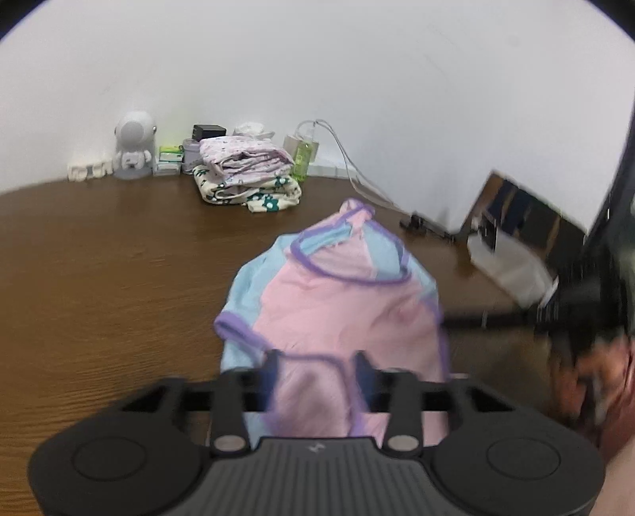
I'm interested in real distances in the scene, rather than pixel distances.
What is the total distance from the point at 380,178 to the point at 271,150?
551 millimetres

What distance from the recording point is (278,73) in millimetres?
524

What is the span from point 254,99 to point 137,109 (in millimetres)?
259

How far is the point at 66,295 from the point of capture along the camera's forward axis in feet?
0.695

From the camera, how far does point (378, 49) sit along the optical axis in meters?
0.573

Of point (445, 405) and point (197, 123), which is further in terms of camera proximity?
point (197, 123)

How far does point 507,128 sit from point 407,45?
70.8 centimetres

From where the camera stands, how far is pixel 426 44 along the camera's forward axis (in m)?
0.603

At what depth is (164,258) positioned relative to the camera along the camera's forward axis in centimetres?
29.9

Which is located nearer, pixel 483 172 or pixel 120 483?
pixel 120 483

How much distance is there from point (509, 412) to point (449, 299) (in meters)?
0.350

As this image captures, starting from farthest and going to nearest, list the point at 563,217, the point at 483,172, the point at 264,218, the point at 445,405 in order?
1. the point at 483,172
2. the point at 563,217
3. the point at 264,218
4. the point at 445,405

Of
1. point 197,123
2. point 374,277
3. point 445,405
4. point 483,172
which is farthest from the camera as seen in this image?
point 483,172

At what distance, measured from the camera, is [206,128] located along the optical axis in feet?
1.625

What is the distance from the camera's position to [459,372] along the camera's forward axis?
0.274 m

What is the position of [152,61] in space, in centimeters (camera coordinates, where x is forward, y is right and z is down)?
(37.6, -32.0, -43.9)

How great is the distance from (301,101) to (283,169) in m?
0.302

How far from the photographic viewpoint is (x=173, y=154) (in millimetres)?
490

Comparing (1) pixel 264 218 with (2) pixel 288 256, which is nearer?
(2) pixel 288 256

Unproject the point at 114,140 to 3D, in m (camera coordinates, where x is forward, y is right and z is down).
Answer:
(0.438, -0.413, -0.298)

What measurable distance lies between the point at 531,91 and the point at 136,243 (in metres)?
1.426

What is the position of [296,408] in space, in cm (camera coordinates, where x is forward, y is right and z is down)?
(19.7, -1.5, 8.6)

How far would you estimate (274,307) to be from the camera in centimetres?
27.2
